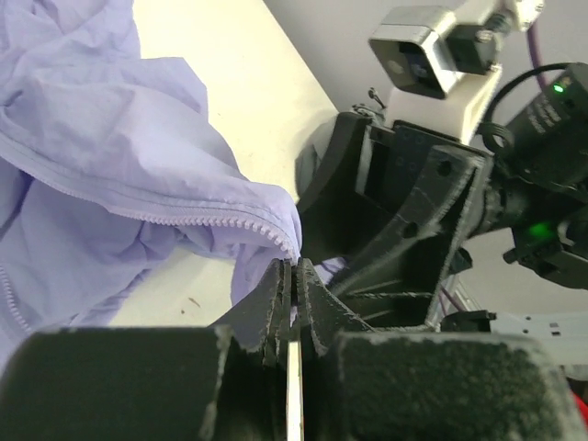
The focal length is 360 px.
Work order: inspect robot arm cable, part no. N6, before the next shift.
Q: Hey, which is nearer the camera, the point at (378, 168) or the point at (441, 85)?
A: The point at (441, 85).
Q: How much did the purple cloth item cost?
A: Can't tell from the photo
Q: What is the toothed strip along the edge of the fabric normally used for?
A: Fastening the fabric closed
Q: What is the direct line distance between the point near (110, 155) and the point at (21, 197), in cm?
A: Roughly 17.1 cm.
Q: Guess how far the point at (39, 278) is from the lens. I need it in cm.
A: Roughly 27.3 cm.
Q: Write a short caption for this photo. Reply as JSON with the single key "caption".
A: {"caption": "A black gripper reaches toward pale purple fabric on a light surface, with another robot arm nearby."}
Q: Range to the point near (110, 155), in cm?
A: Roughly 18.4 cm.
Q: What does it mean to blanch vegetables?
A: Boil briefly, then chill in ice water
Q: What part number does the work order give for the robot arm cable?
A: The part number given is N6.
